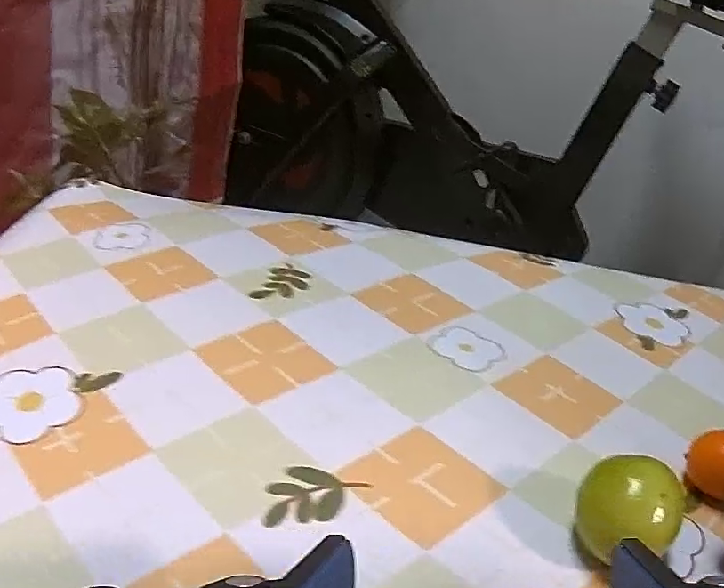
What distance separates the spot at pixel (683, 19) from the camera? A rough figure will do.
34 inches
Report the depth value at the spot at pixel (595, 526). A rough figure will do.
9 inches
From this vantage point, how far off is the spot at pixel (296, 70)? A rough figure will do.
46 inches
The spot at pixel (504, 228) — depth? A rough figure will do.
44 inches
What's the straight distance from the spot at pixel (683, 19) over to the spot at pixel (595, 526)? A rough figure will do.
35 inches
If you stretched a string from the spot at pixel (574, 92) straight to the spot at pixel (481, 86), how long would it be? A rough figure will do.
8 inches
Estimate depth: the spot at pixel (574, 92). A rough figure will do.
49 inches
